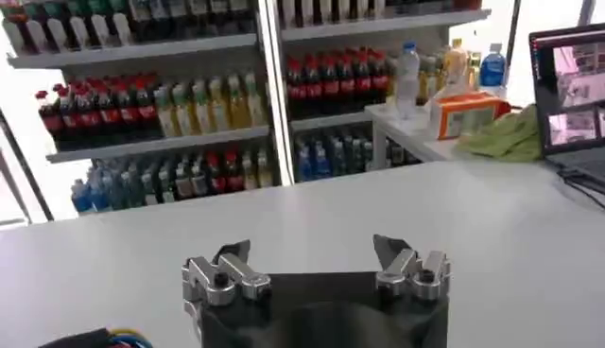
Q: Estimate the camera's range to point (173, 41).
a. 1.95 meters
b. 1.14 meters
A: b
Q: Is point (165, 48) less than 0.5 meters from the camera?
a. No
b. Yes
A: a
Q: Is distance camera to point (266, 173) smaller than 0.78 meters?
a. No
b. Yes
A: a
